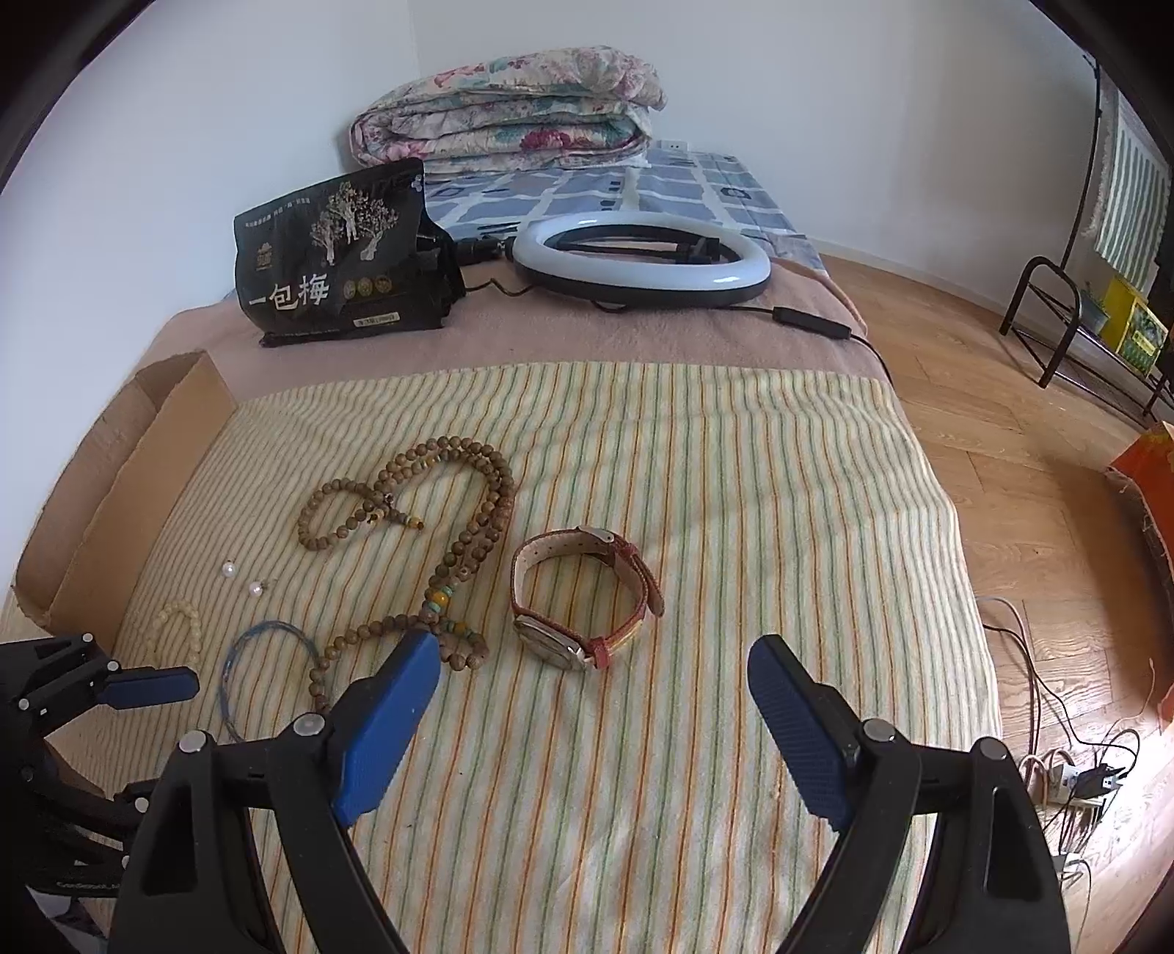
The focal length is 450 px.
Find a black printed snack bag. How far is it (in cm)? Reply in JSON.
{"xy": [348, 256], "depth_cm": 30.1}
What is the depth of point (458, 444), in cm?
23.7
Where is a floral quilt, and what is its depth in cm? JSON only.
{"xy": [569, 124], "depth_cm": 74.0}
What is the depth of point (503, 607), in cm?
19.2
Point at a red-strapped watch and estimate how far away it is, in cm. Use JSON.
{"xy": [572, 650], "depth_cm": 15.8}
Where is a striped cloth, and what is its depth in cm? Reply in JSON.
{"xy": [625, 806], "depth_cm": 14.1}
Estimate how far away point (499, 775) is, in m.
0.149
